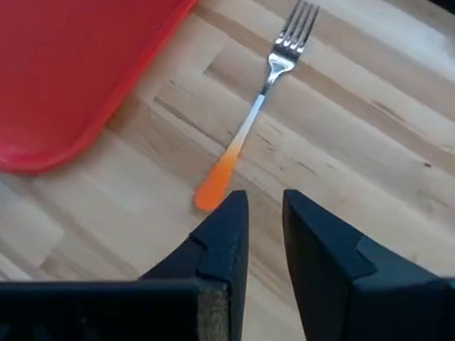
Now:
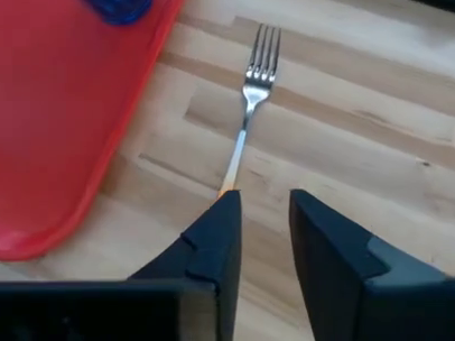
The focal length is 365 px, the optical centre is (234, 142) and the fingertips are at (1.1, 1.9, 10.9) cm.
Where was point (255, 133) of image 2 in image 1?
[272, 102]
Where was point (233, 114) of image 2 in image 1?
[254, 79]
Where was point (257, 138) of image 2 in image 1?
[273, 106]
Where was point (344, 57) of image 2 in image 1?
[372, 49]
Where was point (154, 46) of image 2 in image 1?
out of view
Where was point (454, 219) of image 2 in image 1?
[443, 220]
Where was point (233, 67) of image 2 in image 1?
[263, 34]
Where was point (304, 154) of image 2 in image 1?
[315, 131]
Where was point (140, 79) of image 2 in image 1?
[170, 24]
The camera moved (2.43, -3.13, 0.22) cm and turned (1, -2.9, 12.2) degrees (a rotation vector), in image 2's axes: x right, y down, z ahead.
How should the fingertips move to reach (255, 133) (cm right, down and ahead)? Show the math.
Match in image 1: (272, 102)
Lens distortion: small
Corrected for the turn = (272, 102) rotated by (-1, 2.9, -12.2) degrees = (282, 99)
Parallax in y = 99 - 133 = -34 px
Pixels from centre = 99 - 142 = -43 px
Depth = (focal length · move down - pixels from centre · move ahead) / parallax = (365 · (-3.13) - (-43) · 0.22) / (-34) = (-1142.45 - (-9.46)) / (-34) = -1132.99 / (-34) = 33.3 cm
Right of the camera = (x - centre x) · depth / focal length = (255 - 234) · 33.3 / 365 = 1.9 cm
Down from the camera = (y - centre y) · depth / focal length = (133 - 142) · 33.3 / 365 = -0.8 cm
From the fingertips = (right, down, depth) - fingertips = (1.9, -0.8, 33.3) - (1.1, 1.9, 10.9) = (0.8, -2.7, 22.4) cm
Between the fingers? no
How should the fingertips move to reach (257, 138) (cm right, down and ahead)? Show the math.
Match in image 1: (273, 106)
Lens distortion: small
Corrected for the turn = (273, 106) rotated by (-1, 2.9, -12.2) degrees = (284, 103)
Parallax in y = 103 - 138 = -35 px
Pixels from centre = 103 - 142 = -39 px
Depth = (focal length · move down - pixels from centre · move ahead) / parallax = (365 · (-3.13) - (-39) · 0.22) / (-35) = (-1142.45 - (-8.58)) / (-35) = -1133.87 / (-35) = 32.4 cm
Right of the camera = (x - centre x) · depth / focal length = (257 - 234) · 32.4 / 365 = 2.0 cm
Down from the camera = (y - centre y) · depth / focal length = (138 - 142) · 32.4 / 365 = -0.4 cm
From the fingertips = (right, down, depth) - fingertips = (2.0, -0.4, 32.4) - (1.1, 1.9, 10.9) = (0.9, -2.3, 21.5) cm
Between the fingers? no
